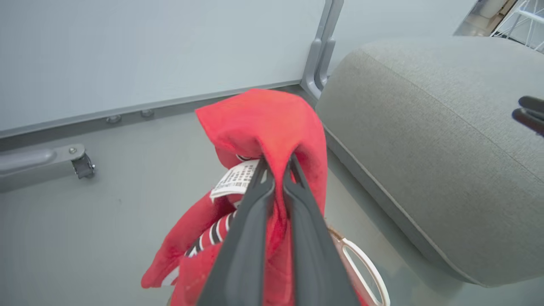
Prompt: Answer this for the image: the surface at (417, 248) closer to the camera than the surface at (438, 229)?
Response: No

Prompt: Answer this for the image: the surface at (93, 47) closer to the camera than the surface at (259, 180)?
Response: No

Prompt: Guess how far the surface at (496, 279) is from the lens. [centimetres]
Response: Looks like 34.6 centimeters.

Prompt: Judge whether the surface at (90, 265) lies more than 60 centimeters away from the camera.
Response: No

